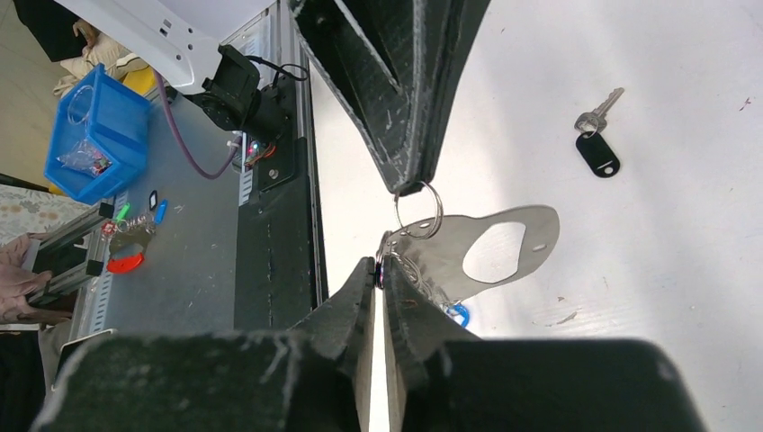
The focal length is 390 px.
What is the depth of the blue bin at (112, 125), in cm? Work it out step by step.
Physical size ≈ 24.8 cm
Edges: (60, 188), (135, 92)
Size in the image = √((135 − 60)² + (188 − 92)²) = 122 px
Distance from the camera = focal length × physical size ÷ size in the image = 390 × 24.8 ÷ 122 = 79.3 cm
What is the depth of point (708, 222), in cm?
28.9
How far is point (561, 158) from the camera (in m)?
0.362
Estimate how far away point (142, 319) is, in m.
0.620
